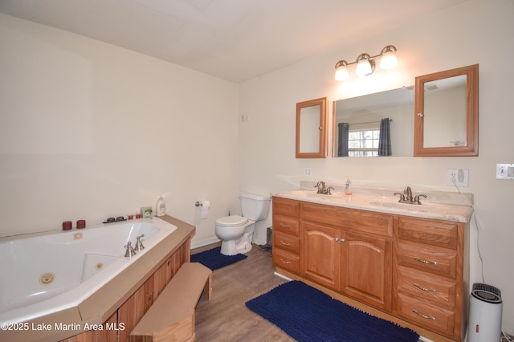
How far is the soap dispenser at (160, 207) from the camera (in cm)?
268.8
